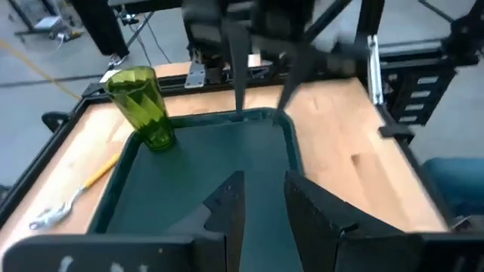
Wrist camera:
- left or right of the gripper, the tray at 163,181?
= left
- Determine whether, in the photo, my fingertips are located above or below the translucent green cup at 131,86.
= below
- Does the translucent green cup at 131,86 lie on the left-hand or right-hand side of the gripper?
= left
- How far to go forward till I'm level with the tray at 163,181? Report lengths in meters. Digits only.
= 0.309
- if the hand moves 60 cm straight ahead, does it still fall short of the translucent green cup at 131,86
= no
